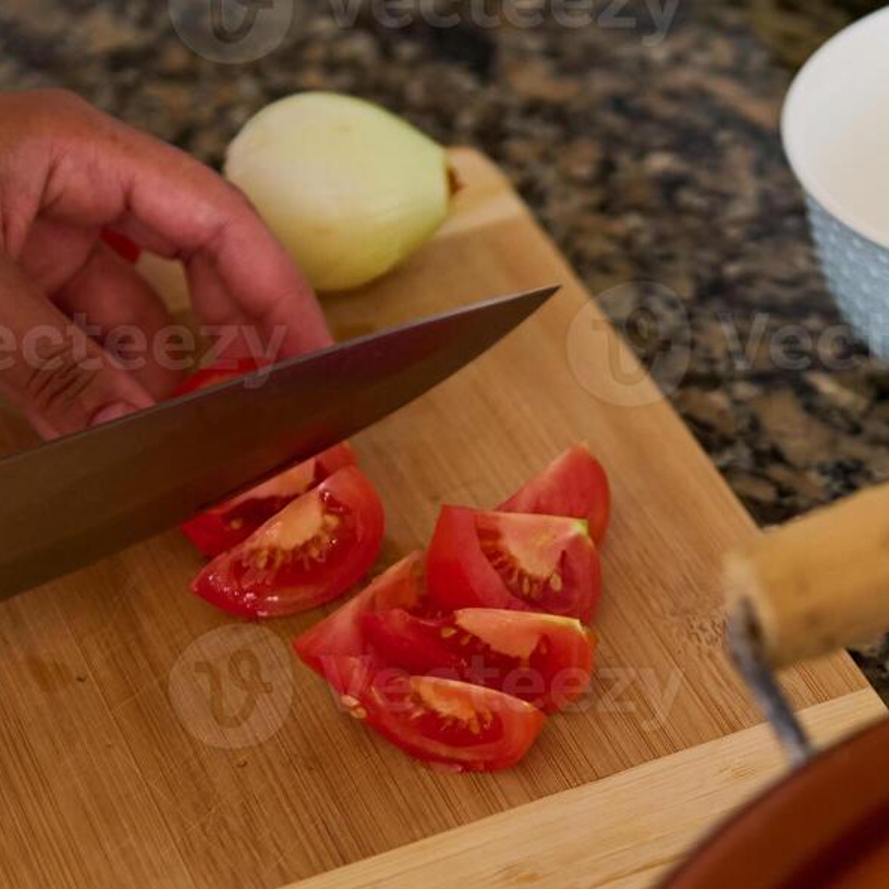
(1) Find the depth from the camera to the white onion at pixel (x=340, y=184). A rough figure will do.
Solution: 828 mm or so.
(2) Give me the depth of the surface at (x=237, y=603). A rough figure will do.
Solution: Roughly 756 mm.
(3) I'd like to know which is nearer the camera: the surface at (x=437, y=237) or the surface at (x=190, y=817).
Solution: The surface at (x=190, y=817) is closer.
